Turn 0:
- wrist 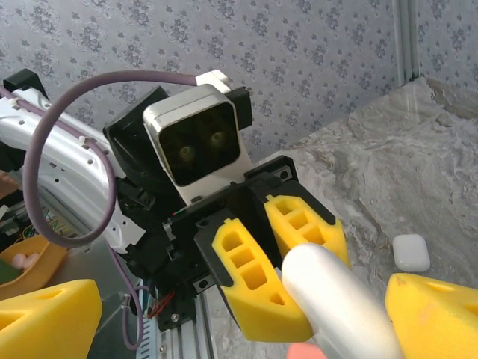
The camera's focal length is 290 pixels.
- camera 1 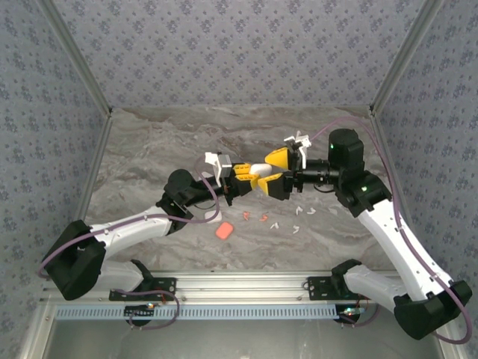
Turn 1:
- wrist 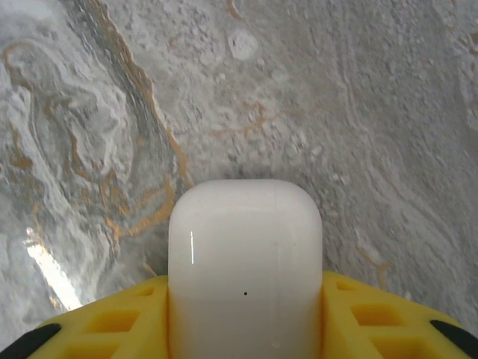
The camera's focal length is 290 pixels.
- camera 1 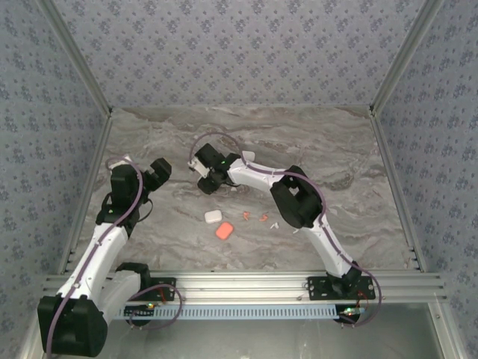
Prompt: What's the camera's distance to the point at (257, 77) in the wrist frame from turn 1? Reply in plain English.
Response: The point at (257, 77) in the wrist frame from turn 1 is at a depth of 10.1 cm.

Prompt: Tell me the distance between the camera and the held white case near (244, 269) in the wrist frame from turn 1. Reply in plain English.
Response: The camera sees the held white case near (244, 269) in the wrist frame from turn 1 at a depth of 7.8 cm.

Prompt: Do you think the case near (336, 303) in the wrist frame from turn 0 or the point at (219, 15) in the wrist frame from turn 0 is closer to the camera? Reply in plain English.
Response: Between the case near (336, 303) in the wrist frame from turn 0 and the point at (219, 15) in the wrist frame from turn 0, the one that comes first in depth is the case near (336, 303) in the wrist frame from turn 0.

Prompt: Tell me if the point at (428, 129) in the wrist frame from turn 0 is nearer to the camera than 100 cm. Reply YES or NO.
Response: YES.

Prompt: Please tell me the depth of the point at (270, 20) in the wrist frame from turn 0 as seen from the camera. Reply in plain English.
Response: The depth of the point at (270, 20) in the wrist frame from turn 0 is 67.2 cm.

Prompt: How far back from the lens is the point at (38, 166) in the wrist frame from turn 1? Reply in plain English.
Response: The point at (38, 166) in the wrist frame from turn 1 sits 9.6 cm from the camera.

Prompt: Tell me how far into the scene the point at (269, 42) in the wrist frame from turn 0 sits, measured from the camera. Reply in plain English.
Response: The distance between the lens and the point at (269, 42) in the wrist frame from turn 0 is 69.6 cm.

